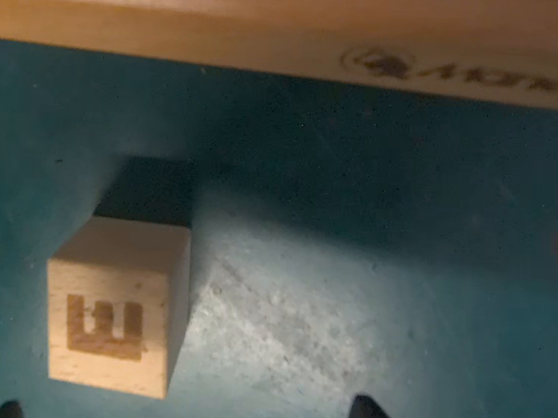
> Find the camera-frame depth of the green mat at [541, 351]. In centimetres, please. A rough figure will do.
around 15cm
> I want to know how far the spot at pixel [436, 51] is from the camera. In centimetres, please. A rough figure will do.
around 7cm
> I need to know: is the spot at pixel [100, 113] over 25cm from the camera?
nope
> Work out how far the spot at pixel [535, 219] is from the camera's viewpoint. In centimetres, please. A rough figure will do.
around 14cm
